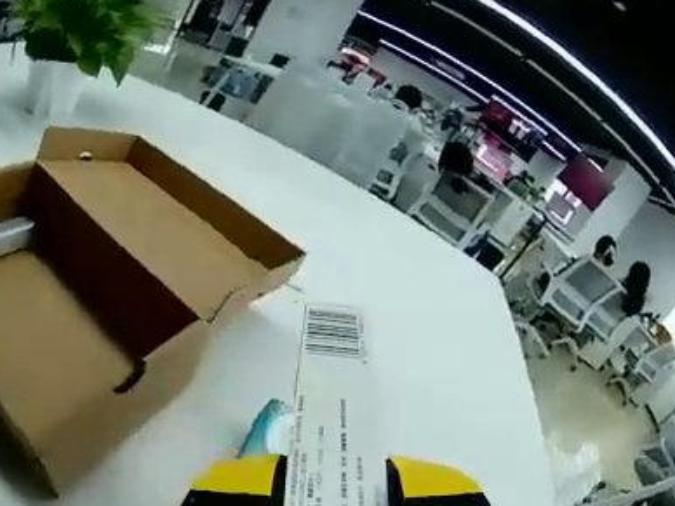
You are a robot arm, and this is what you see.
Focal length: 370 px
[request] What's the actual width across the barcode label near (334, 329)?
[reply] 0.022 m
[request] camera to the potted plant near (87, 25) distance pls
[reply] 0.459 m
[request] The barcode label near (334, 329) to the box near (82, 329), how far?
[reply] 0.274 m
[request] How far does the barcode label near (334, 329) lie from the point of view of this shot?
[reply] 0.140 m
